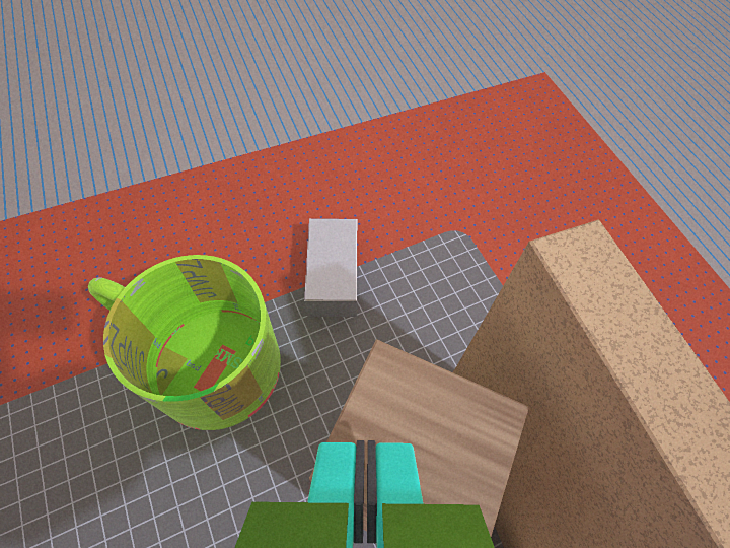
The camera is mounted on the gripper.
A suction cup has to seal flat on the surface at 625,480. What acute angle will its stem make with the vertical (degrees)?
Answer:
90
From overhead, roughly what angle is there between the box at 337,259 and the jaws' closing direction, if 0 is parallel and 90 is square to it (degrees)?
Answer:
89
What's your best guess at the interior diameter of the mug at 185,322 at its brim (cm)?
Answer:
8
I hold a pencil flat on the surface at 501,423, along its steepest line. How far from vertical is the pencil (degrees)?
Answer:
90
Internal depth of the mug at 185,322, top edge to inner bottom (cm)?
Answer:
7
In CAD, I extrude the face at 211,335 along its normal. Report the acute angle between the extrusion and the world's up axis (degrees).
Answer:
0
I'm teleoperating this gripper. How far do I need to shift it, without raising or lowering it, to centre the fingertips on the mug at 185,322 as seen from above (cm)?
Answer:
12
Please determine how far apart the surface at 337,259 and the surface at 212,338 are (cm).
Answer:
10
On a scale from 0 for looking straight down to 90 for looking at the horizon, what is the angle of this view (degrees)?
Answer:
29
